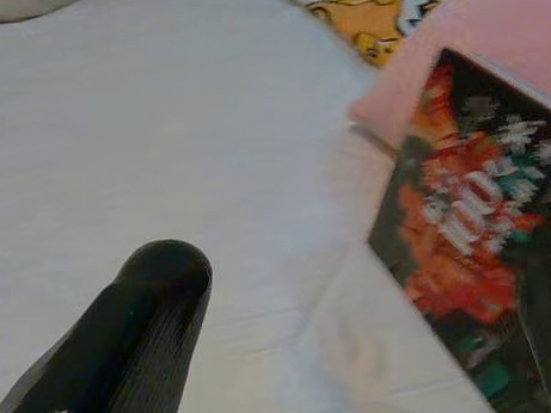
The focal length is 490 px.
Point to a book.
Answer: (496, 264)
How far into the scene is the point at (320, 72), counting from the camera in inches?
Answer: about 23.0 inches
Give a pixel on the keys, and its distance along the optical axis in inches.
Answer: I can't find the keys in this picture.
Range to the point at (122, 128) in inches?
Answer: about 21.3 inches
